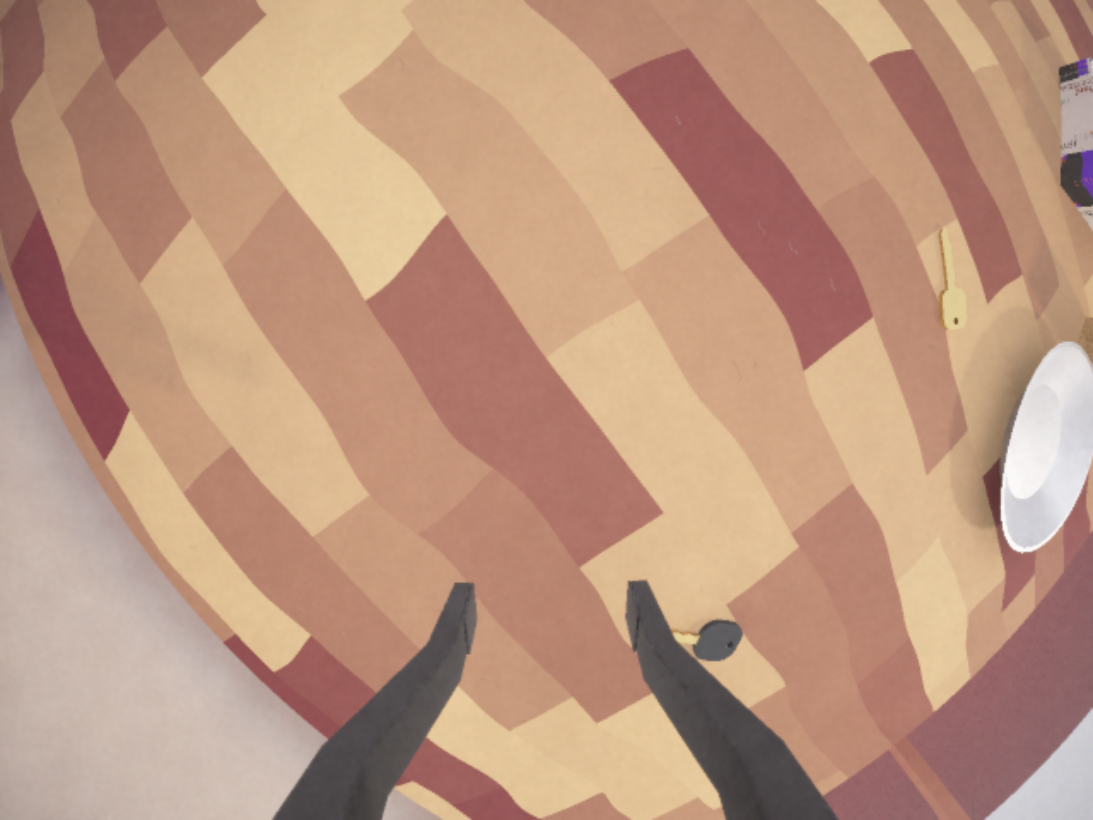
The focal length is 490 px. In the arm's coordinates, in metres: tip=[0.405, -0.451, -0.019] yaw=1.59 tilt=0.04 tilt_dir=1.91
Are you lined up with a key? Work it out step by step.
Key: pixel (713, 639)
Where the gripper would land: (542, 495)
Error right in the picture ≈ 0.085 m
Error up in the picture ≈ -0.083 m
Picture right, in the arm's axes = (cos(yaw), sin(yaw)) = (cos(1.59), sin(1.59)) = (-0.019, 1.000)
Picture up, in the arm's axes = (-sin(yaw), cos(yaw)) = (-1.000, -0.019)
Move = error right × picture right + error up × picture up = 0.085 × (-0.019, 1.000) + (-0.083) × (-1.000, -0.019) = (0.081, 0.087) m
Goal = tip + move = (0.405, -0.451) + (0.081, 0.087) = (0.486, -0.364) m
Distance to move = √(0.081² + 0.087²) = 0.119 m
Lined up (within 0.02 m)? 0.119 ≥ 0.02, so no
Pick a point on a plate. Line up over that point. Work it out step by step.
Plate: pixel (1047, 448)
Where the gripper would land: (542, 495)
Error right in the picture ≈ 0.350 m
Error up in the picture ≈ 0.004 m
Picture right, in the arm's axes = (cos(yaw), sin(yaw)) = (cos(1.59), sin(1.59)) = (-0.019, 1.000)
Picture up, in the arm's axes = (-sin(yaw), cos(yaw)) = (-1.000, -0.019)
Move = error right × picture right + error up × picture up = 0.350 × (-0.019, 1.000) + 0.004 × (-1.000, -0.019) = (-0.011, 0.350) m
Goal = tip + move = (0.405, -0.451) + (-0.011, 0.350) = (0.394, -0.101) m
Distance to move = √((-0.011)² + 0.350²) = 0.350 m
Lined up before moving (within 0.02 m)? 0.350 ≥ 0.02, so no
